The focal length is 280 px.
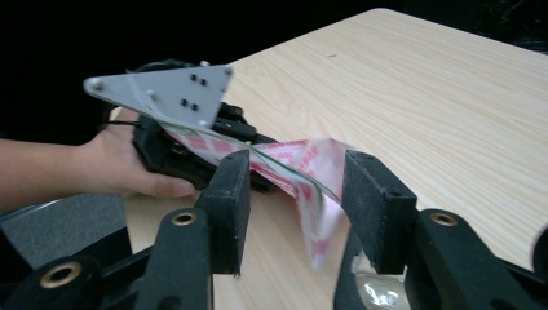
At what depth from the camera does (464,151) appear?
30.0cm

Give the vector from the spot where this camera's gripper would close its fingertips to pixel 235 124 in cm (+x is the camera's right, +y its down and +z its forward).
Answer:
(-4.3, -3.4, 14.6)

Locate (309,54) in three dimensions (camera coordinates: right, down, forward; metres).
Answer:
(0.064, -0.178, 0.500)

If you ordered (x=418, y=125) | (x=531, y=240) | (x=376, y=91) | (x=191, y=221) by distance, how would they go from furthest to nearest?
(x=376, y=91)
(x=418, y=125)
(x=531, y=240)
(x=191, y=221)

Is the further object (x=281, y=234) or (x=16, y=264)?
(x=16, y=264)

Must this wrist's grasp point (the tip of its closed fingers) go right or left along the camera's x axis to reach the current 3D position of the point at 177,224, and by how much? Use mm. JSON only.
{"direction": "left", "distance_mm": 32}

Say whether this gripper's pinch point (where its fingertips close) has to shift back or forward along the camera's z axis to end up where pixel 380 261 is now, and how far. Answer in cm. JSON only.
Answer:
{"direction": "back", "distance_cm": 3.6}

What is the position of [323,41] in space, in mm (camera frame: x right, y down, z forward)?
(95, -213, 530)

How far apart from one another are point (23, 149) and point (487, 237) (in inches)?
16.52

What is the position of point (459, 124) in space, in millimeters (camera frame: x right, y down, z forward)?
(220, -36, 330)

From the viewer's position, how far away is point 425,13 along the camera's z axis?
4.454 feet

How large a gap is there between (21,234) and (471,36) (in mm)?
1584

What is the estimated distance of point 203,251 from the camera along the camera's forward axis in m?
0.058

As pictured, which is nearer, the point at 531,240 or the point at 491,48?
the point at 531,240

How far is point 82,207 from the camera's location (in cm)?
117.8

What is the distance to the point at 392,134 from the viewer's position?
0.333 metres

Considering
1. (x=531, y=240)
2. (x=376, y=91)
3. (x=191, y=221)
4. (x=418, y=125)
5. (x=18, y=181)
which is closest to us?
(x=191, y=221)

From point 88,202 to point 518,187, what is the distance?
1.396 metres

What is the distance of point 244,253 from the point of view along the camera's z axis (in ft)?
0.828

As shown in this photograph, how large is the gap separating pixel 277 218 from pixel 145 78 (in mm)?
172

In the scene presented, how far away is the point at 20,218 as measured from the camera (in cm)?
117.9

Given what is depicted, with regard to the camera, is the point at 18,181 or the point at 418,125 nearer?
the point at 18,181

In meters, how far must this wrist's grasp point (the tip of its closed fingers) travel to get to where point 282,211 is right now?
0.174

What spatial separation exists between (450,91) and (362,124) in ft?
0.454

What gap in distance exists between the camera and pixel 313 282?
227 millimetres

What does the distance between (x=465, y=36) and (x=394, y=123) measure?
0.275 metres

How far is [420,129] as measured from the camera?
33.3 centimetres
